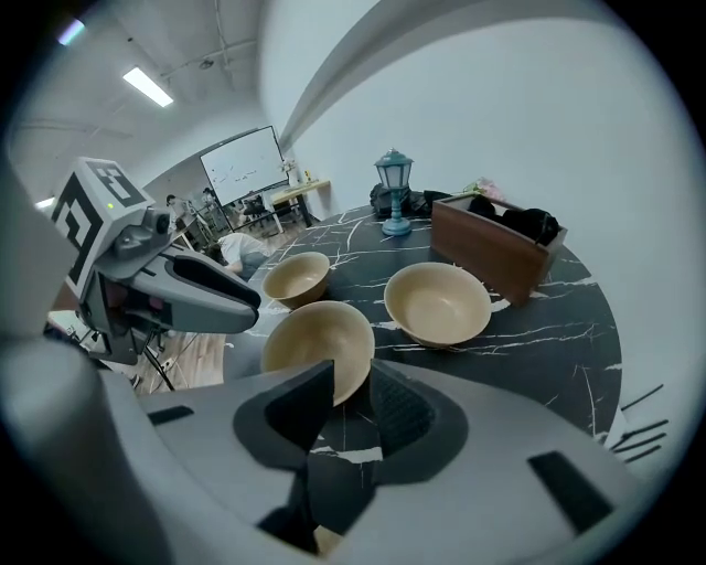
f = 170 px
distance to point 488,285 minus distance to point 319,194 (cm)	-169.2
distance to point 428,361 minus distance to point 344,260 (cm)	-17.9
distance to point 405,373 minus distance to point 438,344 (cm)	-5.3
